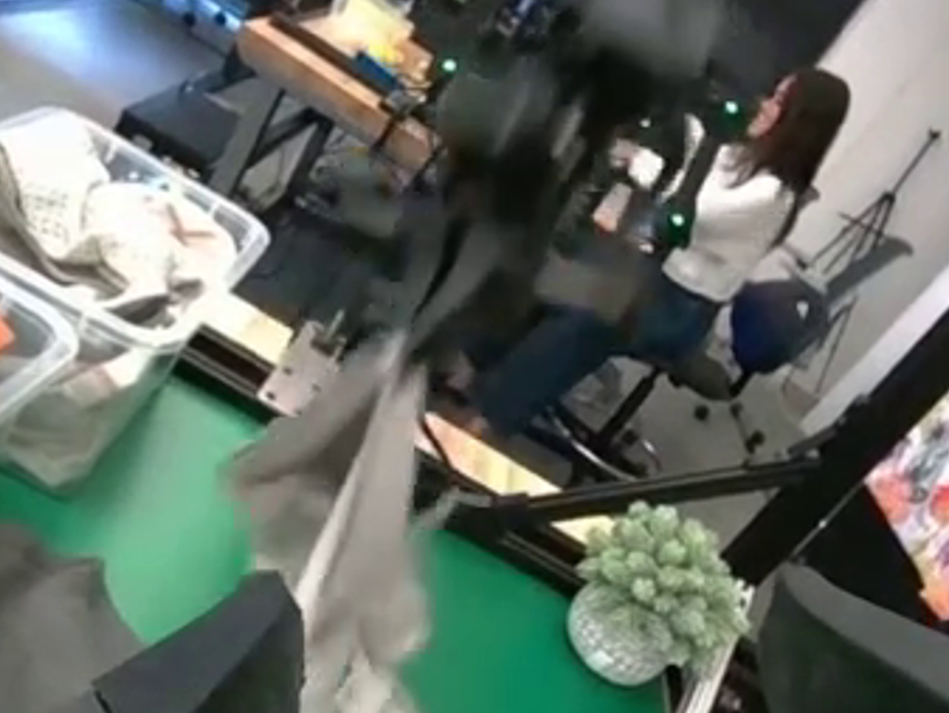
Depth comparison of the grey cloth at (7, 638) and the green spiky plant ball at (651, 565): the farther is the green spiky plant ball.
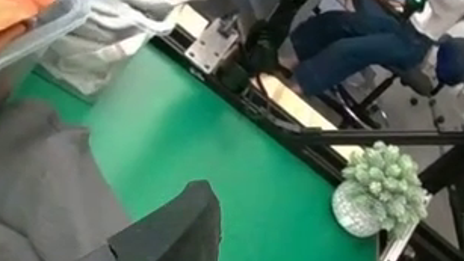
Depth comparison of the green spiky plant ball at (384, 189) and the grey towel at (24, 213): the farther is the green spiky plant ball.
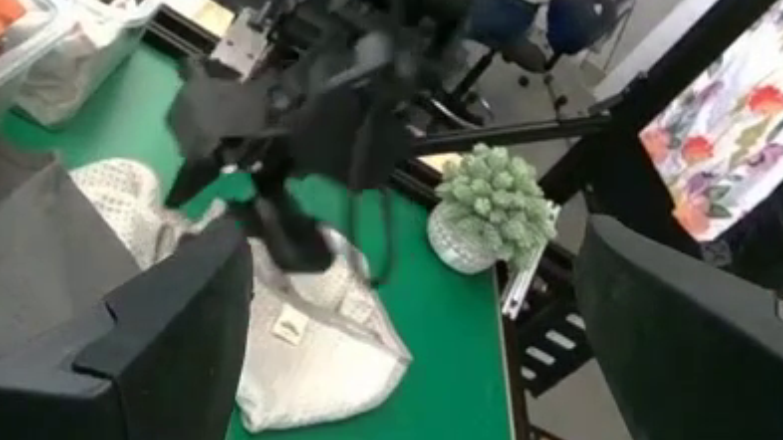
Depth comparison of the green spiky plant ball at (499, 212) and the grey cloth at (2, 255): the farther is the green spiky plant ball.
